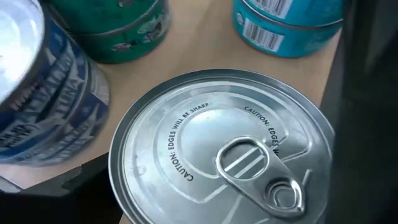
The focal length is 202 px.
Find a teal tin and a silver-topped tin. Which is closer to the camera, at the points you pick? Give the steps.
Teal tin: at (286, 27), depth ~ 12.8 cm
Silver-topped tin: at (211, 162), depth ~ 7.8 cm
Depths: 7.8 < 12.8
Closer: silver-topped tin
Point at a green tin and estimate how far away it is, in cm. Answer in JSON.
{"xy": [118, 31], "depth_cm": 13.5}
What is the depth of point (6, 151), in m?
0.10
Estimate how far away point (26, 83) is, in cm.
8.4
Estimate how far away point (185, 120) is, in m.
0.09
